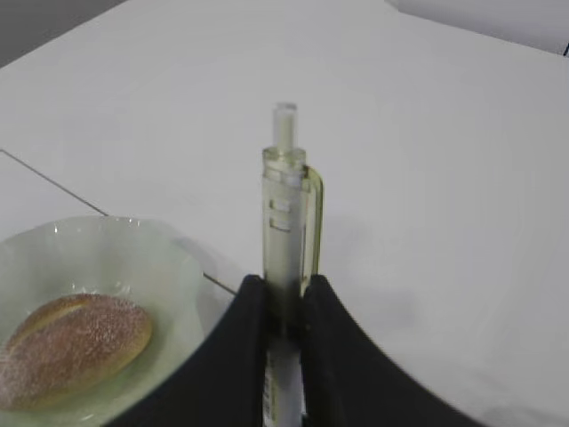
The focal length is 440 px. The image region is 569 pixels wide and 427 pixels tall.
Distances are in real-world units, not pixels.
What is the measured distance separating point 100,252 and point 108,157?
171 mm

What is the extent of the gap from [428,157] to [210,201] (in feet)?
0.855

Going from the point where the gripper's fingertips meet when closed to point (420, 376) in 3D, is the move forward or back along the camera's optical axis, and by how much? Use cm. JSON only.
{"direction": "forward", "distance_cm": 22.8}

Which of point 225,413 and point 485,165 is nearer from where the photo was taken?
point 225,413

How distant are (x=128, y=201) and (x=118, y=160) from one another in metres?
0.071

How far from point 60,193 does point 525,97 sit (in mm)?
594

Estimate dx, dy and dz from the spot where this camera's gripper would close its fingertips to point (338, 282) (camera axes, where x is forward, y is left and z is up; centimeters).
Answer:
(28.7, -5.0, -5.5)

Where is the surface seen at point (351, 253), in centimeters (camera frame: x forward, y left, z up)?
(43.0, -6.4, -5.6)

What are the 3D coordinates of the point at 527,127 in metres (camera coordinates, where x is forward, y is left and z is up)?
(0.546, -0.300, 0.086)

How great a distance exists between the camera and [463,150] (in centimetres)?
52.3

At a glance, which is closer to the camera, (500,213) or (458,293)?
(458,293)

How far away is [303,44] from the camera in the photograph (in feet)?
2.263

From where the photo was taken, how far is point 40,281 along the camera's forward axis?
0.387 meters

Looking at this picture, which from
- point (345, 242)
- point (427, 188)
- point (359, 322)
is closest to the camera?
point (359, 322)

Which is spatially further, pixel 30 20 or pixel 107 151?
pixel 30 20

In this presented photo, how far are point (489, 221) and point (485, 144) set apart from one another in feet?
0.395

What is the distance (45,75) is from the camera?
65.2cm

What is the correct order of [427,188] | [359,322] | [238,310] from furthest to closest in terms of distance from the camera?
[427,188]
[359,322]
[238,310]

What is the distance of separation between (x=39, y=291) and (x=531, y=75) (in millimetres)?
658

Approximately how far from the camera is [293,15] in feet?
2.465

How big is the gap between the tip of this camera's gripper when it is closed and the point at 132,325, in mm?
254

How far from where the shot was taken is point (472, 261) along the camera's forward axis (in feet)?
1.378

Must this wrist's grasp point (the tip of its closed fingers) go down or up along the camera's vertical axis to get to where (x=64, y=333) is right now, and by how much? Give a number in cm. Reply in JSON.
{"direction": "down", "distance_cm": 7.0}

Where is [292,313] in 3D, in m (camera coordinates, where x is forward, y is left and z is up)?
(0.114, -0.002, -0.031)

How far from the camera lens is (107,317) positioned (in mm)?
325

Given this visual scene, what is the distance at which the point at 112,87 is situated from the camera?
2.053 feet

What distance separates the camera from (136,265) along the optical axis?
1.296 ft
